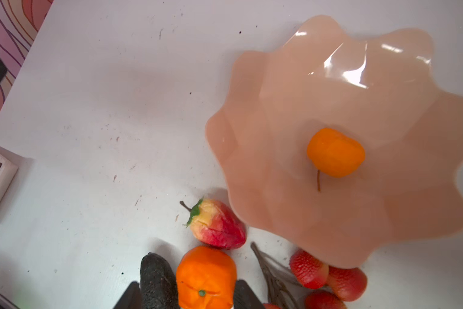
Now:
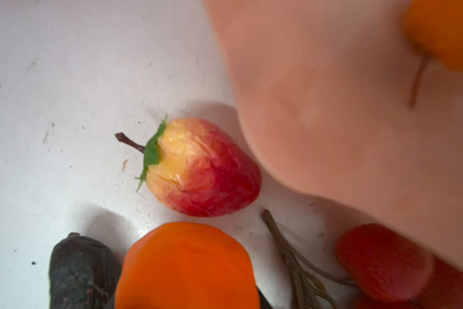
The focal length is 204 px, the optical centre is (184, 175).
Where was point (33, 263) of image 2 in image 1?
[122, 273]
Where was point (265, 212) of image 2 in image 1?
[252, 244]
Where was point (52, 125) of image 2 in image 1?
[141, 196]
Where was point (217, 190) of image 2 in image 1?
[224, 232]
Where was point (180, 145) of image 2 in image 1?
[208, 208]
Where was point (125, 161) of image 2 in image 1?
[177, 215]
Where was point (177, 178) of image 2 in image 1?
[206, 222]
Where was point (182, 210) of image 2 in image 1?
[207, 237]
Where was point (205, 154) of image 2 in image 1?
[219, 213]
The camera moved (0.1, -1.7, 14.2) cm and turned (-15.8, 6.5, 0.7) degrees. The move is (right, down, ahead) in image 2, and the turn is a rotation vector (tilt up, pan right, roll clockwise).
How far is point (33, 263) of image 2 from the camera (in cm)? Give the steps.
In image 1: (122, 273)
Lens distortion: small, but non-square pixels can throw off triangulation
Depth by eye: about 16.9 cm
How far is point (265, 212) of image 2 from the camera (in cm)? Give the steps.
In image 1: (252, 244)
Lens distortion: small
Corrected for the turn = (252, 244) rotated by (15.8, -6.5, -0.7) degrees = (225, 184)
Shift in x = 225 - 265 = -40 px
Pixels from centre = 225 - 184 = 41 px
Depth = (focal length * move right - pixels from centre * move ahead) / shift = (204 * 0.1 - 41 * 14.2) / (-40) = (20.4 - 582.2) / (-40) = -561.8 / (-40) = 14.0 cm
